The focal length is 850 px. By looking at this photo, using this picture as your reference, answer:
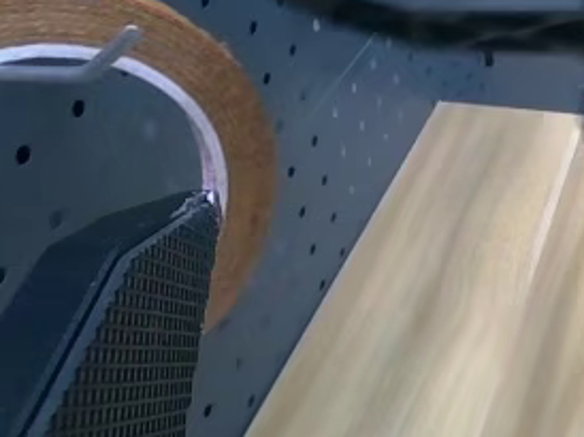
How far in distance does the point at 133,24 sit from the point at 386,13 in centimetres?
5.4

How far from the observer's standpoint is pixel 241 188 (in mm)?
214

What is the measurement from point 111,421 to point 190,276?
0.083 ft

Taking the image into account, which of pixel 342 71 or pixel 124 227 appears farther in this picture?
pixel 342 71

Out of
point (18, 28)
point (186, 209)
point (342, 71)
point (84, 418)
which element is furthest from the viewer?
point (342, 71)

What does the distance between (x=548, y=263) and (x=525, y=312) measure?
0.116 ft

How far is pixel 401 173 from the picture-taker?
0.502 m

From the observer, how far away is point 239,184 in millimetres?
214

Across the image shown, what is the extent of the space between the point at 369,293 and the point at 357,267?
0.067 ft

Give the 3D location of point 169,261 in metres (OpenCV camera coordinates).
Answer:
(-0.012, 0.004, 0.091)

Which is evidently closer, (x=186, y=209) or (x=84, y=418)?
(x=84, y=418)

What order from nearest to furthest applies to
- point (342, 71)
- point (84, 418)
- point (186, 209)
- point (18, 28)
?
1. point (84, 418)
2. point (186, 209)
3. point (18, 28)
4. point (342, 71)

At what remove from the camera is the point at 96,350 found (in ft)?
0.240

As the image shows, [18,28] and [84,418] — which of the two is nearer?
[84,418]

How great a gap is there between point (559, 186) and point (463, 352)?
5.09 inches

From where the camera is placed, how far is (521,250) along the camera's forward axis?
1.413ft

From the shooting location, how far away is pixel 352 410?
382 mm

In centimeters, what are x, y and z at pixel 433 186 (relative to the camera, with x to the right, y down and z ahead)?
(8.3, -1.9, 48.7)

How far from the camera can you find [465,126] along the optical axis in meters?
0.523

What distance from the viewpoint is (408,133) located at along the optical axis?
19.92 inches

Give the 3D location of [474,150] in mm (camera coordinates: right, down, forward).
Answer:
(111, -42, 505)

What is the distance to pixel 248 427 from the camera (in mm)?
390
